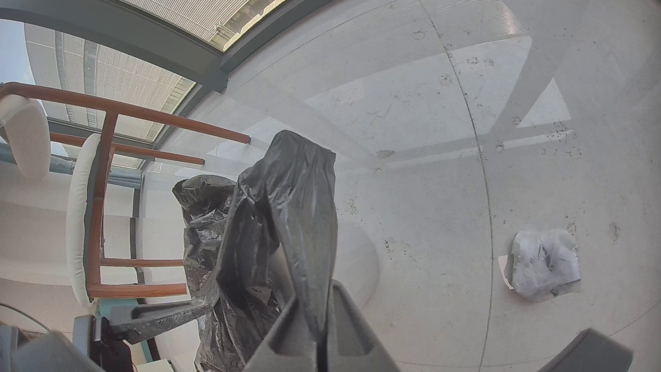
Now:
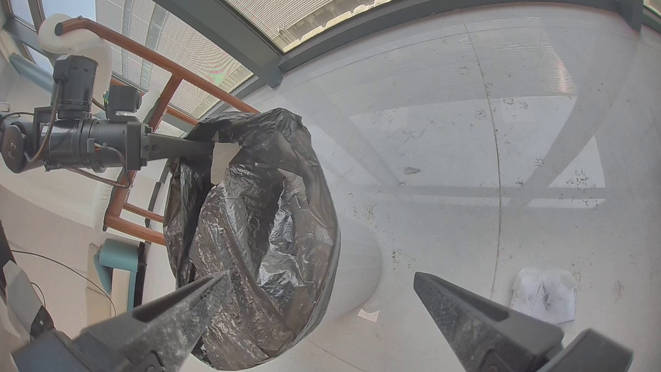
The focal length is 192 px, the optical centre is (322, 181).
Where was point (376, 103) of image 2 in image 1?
[332, 87]
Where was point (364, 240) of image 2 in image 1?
[353, 236]
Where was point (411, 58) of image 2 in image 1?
[359, 31]
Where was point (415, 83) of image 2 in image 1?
[369, 58]
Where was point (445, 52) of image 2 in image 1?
[395, 18]
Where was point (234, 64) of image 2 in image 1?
[175, 78]
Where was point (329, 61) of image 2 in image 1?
[273, 51]
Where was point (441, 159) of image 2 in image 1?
[413, 135]
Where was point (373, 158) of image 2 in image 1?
[342, 147]
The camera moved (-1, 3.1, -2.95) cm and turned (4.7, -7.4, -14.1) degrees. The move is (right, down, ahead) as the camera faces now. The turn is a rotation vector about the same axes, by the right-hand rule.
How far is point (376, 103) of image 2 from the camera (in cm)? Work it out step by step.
In image 1: (332, 87)
Lens distortion: small
Without the rotation = (332, 87) rotated by (-4.7, 7.4, 14.1) degrees = (377, 112)
Disparity in y = 112 − 103 = 9 px, too small to triangulate
Depth by eye ≈ 45.3 cm
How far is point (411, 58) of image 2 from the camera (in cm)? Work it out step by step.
In image 1: (359, 31)
Lens distortion: too large to triangulate
Depth by eye ≈ 43.0 cm
